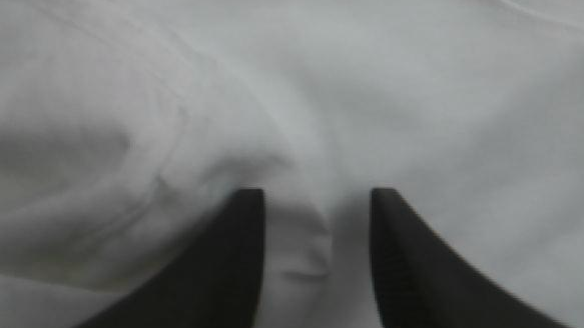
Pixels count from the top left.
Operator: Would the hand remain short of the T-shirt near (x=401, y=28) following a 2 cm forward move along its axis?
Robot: yep
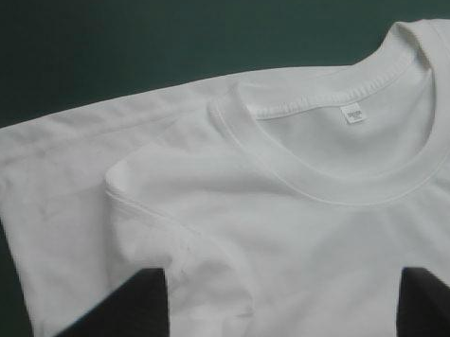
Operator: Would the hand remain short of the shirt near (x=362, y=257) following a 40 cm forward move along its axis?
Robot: nope
